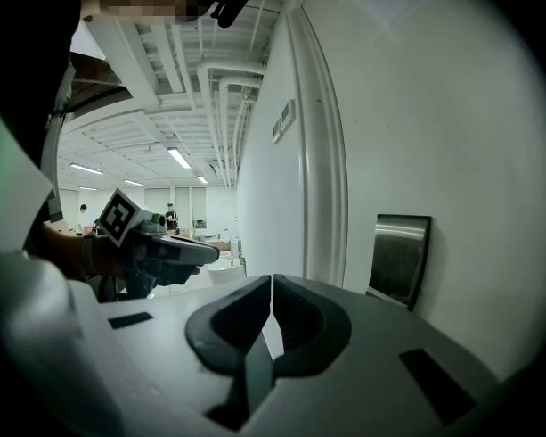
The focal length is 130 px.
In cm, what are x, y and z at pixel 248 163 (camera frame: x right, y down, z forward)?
(-30.6, -66.6, 154.6)

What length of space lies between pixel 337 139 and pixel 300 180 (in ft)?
0.400

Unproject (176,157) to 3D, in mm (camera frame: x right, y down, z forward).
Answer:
(-2126, -1315, 2421)

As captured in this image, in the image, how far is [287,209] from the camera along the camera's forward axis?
461 millimetres

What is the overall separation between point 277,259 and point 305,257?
0.991 feet

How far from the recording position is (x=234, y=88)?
96.1cm

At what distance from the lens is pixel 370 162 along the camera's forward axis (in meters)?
0.160

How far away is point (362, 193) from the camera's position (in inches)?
7.17

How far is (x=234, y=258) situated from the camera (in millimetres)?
2774

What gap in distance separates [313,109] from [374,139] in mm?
174

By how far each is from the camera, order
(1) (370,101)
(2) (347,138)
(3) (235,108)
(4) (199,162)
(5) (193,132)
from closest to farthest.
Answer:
(1) (370,101), (2) (347,138), (3) (235,108), (5) (193,132), (4) (199,162)

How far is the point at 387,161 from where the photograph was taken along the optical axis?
13.5 centimetres

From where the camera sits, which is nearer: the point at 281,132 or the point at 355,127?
the point at 355,127

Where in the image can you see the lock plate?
(399, 256)

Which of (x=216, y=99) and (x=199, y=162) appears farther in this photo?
(x=199, y=162)

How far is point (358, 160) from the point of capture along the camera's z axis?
0.181 m

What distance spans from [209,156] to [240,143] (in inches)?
53.09

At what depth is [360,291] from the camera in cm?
18.3
